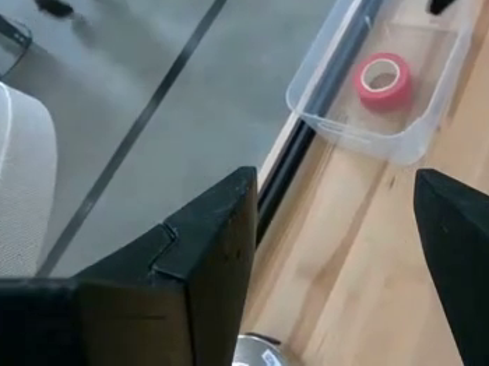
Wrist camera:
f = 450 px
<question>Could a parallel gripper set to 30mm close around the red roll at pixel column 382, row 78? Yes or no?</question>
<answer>No</answer>
